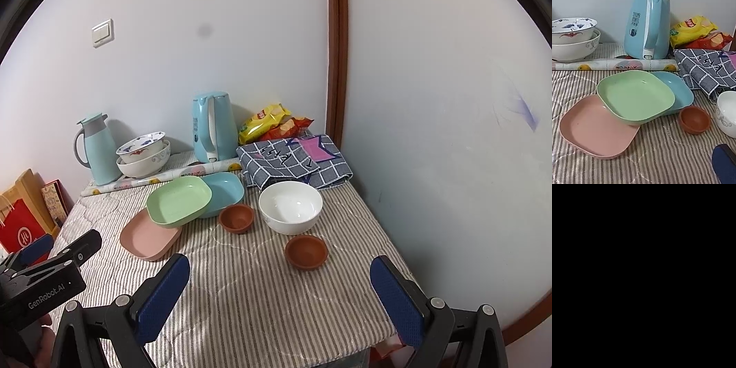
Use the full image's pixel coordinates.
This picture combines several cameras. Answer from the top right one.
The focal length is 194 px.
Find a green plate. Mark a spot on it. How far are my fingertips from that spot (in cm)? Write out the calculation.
Where the fingertips would meet: pixel (631, 140), depth: about 13.1 cm
Green plate: pixel (635, 96), depth: about 42.0 cm
Ahead = object depth - fingertip depth = 42.0 - 13.1 = 28.9 cm
Right of the fingertips: about 0.7 cm
Down from the fingertips: about -2.1 cm
Distance = sqrt(ahead^2 + right^2 + down^2) = sqrt(28.9^2 + 0.7^2 + (-2.1)^2) = 29.0 cm
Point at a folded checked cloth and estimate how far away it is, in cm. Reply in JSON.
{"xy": [720, 69], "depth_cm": 53.1}
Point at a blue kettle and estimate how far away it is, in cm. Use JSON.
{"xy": [648, 25], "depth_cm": 51.9}
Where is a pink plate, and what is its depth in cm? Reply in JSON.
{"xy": [597, 127], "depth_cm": 38.0}
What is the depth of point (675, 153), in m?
0.352
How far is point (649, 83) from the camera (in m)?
0.440
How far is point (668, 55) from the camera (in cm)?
64.1
